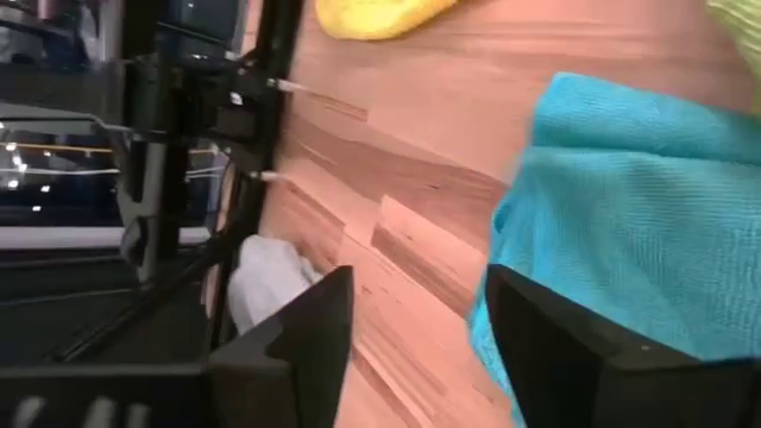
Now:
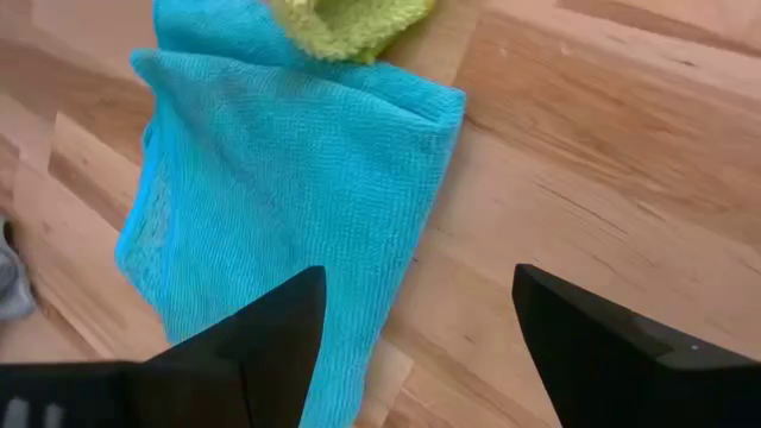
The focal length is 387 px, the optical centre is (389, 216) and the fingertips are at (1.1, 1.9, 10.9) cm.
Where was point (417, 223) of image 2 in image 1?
out of view
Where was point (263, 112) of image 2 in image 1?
[707, 208]
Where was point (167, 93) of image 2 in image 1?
[548, 186]
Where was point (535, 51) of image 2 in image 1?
out of view
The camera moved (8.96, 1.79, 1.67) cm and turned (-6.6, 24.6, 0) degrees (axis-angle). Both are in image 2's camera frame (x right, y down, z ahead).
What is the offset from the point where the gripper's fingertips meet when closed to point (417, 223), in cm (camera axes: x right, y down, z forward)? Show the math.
In image 1: out of view, so can't triangulate
Depth by eye ≈ 12.9 cm
Right of the camera = (x - centre x) * depth / focal length = (417 - 389) * 12.9 / 387 = 0.9 cm
Down from the camera = (y - centre y) * depth / focal length = (223 - 216) * 12.9 / 387 = 0.2 cm
Offset = (right, down, depth) - fingertips = (0.9, 0.2, 12.9) - (1.1, 1.9, 10.9) = (-0.2, -1.7, 2.0) cm
If I closed now, would that point be between the fingertips? no
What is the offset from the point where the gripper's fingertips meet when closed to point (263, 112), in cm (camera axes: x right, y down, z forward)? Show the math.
In image 1: (707, 208)
Lens distortion: small
Without the rotation = (707, 208) rotated by (6.6, -24.6, 0) degrees = (493, 169)
Parallax in x = 493 - 263 = 230 px
Pixels from centre = 493 - 389 = 104 px
Depth = (focal length * move right - pixels from centre * move ahead) / parallax = (387 * 8.96 - 104 * 1.67) / 230 = (3467.52 - 173.68) / 230 = 3293.84 / 230 = 14.3 cm
Right of the camera = (x - centre x) * depth / focal length = (263 - 389) * 14.3 / 387 = -4.7 cm
Down from the camera = (y - centre y) * depth / focal length = (112 - 216) * 14.3 / 387 = -3.8 cm
Offset = (right, down, depth) - fingertips = (-4.7, -3.8, 14.3) - (1.1, 1.9, 10.9) = (-5.8, -5.7, 3.4) cm
If I closed now, would that point be between the fingertips? no
